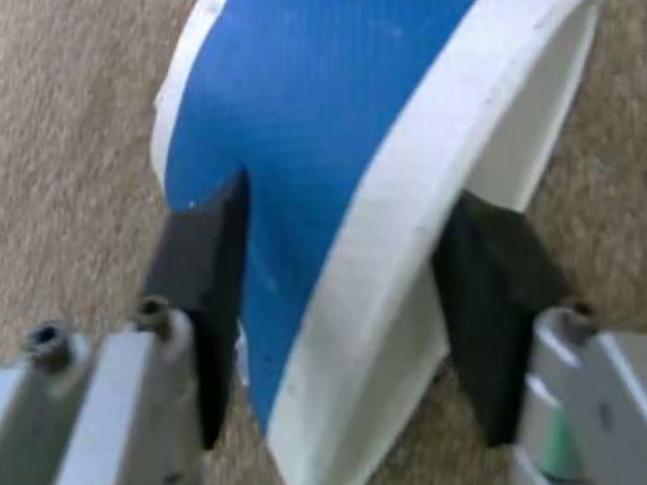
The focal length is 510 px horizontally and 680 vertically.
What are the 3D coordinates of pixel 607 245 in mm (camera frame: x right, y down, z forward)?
(62, 0, 114)

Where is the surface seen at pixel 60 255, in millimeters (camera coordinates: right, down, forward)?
(-118, 4, 219)

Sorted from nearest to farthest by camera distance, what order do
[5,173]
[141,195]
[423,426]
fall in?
1. [423,426]
2. [141,195]
3. [5,173]

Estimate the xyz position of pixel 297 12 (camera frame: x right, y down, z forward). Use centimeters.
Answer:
(-0.7, -4.5, 12.9)

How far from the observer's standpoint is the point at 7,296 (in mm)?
235

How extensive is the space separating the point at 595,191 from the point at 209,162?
0.094 metres

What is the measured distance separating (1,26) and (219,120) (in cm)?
23.7

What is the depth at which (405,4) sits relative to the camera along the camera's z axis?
4.59 inches

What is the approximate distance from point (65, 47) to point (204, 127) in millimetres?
152

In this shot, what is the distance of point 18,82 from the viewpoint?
0.861ft

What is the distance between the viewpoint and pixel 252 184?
12.0cm

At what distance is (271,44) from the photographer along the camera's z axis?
128 mm

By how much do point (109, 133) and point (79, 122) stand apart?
1.00 inches

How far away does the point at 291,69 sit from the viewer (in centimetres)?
12.2

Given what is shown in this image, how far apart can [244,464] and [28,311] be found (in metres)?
0.137

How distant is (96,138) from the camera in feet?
0.710

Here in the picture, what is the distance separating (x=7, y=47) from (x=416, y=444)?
280 millimetres

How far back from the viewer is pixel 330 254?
10.7cm

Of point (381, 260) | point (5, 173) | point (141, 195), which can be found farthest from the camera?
point (5, 173)

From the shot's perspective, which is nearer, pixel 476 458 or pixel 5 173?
pixel 476 458

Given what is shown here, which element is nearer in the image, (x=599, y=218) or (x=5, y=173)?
(x=599, y=218)

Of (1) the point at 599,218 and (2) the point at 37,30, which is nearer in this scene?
(1) the point at 599,218

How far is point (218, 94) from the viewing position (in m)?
0.133
